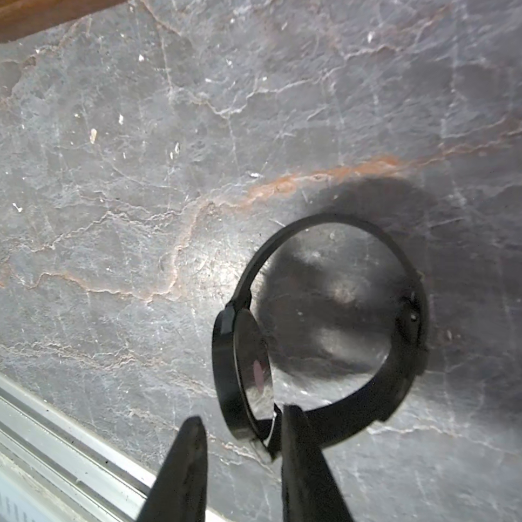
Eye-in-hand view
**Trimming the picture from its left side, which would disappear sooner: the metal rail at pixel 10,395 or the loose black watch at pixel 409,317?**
the metal rail

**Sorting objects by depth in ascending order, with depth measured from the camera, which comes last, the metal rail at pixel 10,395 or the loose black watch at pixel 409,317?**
the metal rail

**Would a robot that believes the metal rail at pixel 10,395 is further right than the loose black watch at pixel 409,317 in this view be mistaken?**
yes

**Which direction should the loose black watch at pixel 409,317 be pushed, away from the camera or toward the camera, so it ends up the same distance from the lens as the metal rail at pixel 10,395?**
away from the camera

